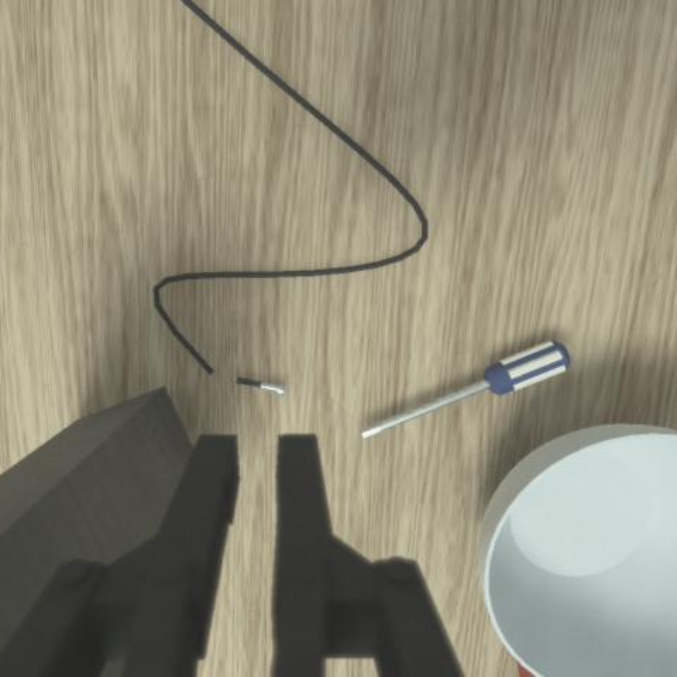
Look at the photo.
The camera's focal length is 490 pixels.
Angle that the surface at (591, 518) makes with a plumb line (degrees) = 90
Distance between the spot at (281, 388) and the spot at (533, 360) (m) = 0.13
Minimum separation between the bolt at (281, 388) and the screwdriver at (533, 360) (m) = 0.05
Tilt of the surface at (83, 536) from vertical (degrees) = 0
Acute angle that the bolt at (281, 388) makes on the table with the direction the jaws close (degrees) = 11
